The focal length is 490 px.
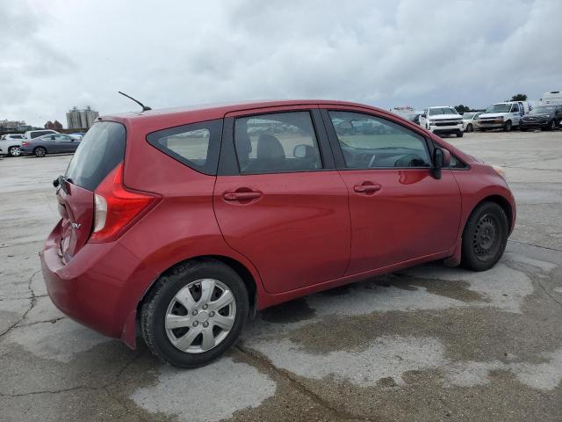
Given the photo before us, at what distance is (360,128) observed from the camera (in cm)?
378

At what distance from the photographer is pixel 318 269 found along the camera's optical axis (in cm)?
343

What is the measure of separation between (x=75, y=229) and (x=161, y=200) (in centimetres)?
61

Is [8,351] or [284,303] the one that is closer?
[8,351]

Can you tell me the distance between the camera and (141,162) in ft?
9.37

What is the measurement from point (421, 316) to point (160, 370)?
6.24ft

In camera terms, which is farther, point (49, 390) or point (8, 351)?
point (8, 351)

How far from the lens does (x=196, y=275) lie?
115 inches

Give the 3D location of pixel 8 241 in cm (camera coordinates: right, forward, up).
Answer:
(-372, 666, -41)

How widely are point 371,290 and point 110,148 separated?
2454 millimetres

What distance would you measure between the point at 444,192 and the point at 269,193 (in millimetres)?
1712

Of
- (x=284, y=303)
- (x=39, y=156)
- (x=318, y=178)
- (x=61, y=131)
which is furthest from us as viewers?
(x=61, y=131)

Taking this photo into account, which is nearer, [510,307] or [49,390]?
[49,390]

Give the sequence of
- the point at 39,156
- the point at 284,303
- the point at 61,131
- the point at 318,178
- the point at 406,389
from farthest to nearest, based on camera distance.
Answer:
the point at 61,131, the point at 39,156, the point at 284,303, the point at 318,178, the point at 406,389

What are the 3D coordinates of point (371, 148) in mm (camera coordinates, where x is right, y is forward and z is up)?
(714, 3832, 494)

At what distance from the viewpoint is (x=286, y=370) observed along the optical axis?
2965 mm

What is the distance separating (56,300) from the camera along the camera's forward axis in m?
3.02

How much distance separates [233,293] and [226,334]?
271 millimetres

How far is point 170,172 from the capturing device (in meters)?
2.90

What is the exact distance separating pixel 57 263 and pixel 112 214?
0.67m

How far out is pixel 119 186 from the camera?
278cm

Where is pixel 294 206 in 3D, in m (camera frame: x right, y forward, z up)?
(0.09, 3.23, 0.03)

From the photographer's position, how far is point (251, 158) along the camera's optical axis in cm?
317
